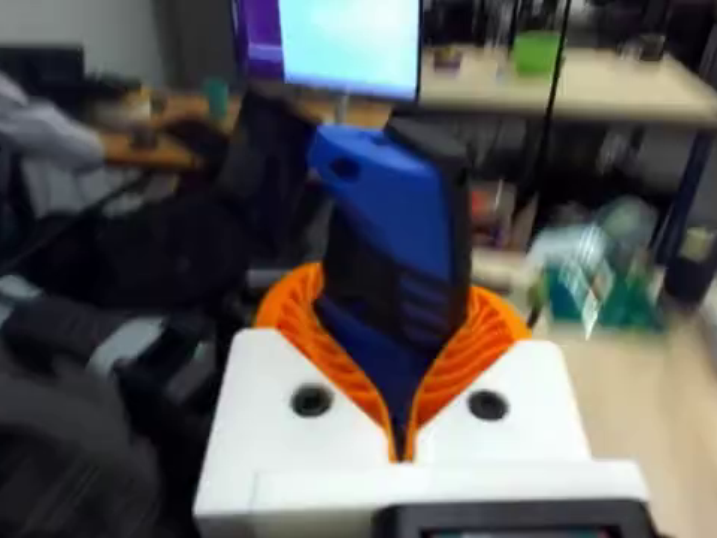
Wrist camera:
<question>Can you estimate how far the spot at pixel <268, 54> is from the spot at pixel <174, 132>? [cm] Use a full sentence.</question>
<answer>The straight-line distance between the spot at pixel <174, 132> and the spot at pixel <268, 54> is 30.2 centimetres.</answer>
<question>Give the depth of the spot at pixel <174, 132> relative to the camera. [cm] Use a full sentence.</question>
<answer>In this image, the depth of the spot at pixel <174, 132> is roughly 136.3 centimetres.</answer>
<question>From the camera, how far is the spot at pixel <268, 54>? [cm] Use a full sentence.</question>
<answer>In this image, the depth of the spot at pixel <268, 54> is roughly 136.3 centimetres.</answer>
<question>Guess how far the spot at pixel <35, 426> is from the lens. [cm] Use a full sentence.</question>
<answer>Relative to the camera, the spot at pixel <35, 426> sits at a depth of 45.2 centimetres.</answer>
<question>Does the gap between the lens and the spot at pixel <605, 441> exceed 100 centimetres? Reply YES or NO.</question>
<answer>NO.</answer>
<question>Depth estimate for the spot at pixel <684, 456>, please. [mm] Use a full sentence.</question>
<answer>The spot at pixel <684, 456> appears at a camera distance of 549 millimetres.</answer>
